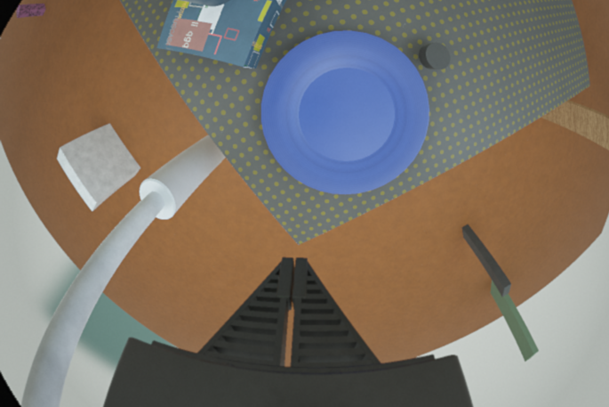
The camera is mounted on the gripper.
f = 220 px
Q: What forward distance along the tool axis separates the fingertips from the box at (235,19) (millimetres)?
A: 180 millimetres
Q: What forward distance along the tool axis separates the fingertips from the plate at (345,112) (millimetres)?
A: 236 millimetres
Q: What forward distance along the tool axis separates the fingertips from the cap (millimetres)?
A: 216 millimetres
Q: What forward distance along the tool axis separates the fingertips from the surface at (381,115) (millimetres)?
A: 236 millimetres
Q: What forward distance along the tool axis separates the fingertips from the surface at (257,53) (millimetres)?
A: 216 millimetres
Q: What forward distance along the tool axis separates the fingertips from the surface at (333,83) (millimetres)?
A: 236 millimetres
